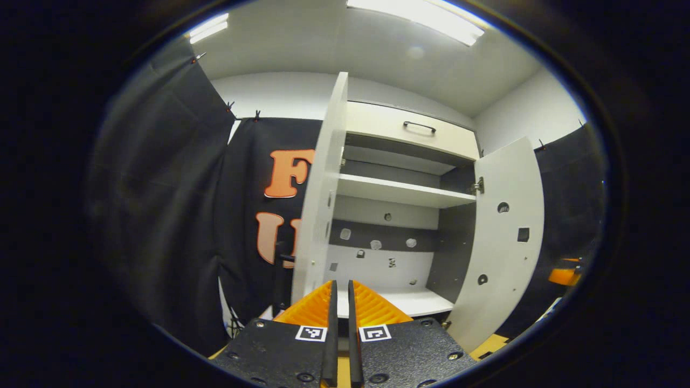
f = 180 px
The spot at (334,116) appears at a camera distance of 91 mm.
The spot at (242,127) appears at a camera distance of 370 mm.
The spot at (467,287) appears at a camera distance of 165 mm.
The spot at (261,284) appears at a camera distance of 303 mm.
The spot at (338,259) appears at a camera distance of 306 mm.
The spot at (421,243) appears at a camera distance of 307 mm.
